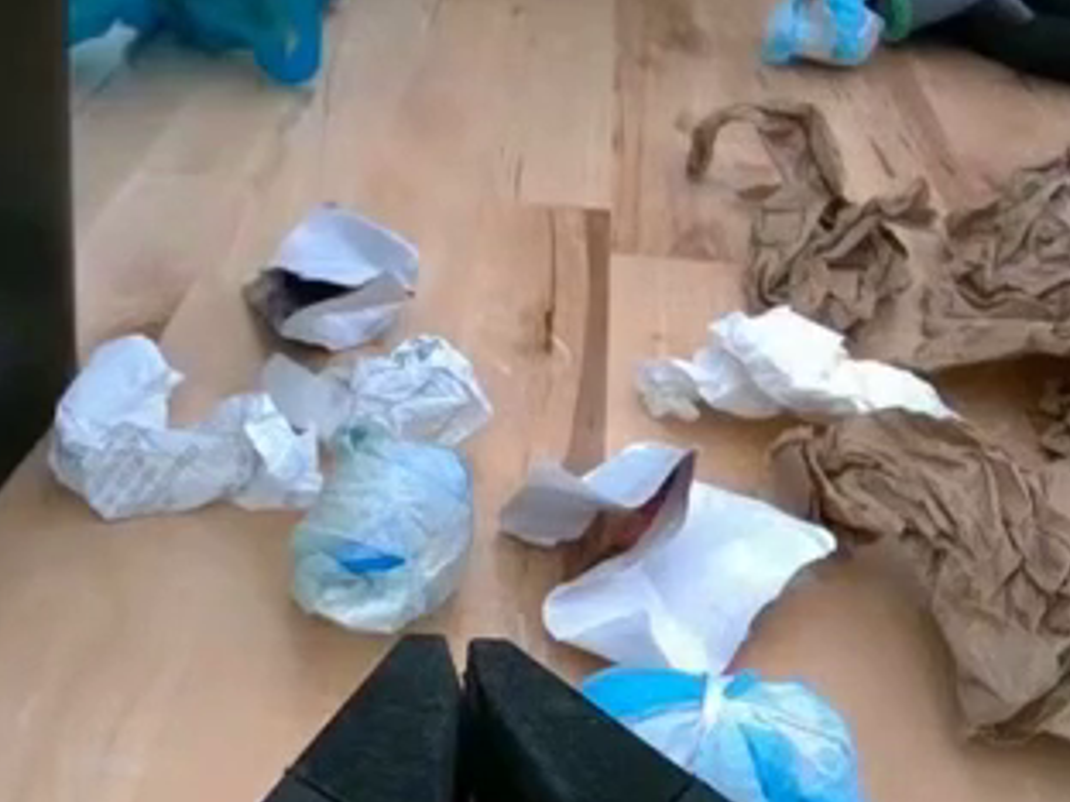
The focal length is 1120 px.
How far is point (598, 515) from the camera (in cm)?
25.4
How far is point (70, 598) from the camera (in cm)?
25.5
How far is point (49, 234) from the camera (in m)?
0.275
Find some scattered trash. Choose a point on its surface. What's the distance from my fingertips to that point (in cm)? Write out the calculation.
Where the fingertips would meet: at (476, 696), depth ≈ 11.0 cm
Scattered trash: at (701, 553), depth ≈ 25.1 cm
Forward = object depth − fingertip depth = 25.1 − 11.0 = 14.1 cm
Right of the fingertips ≈ 6.4 cm
Down from the fingertips ≈ -0.8 cm
Total distance = √(forward² + right² + down²) = √(14.1² + 6.4² + (-0.8)²) = 15.5 cm
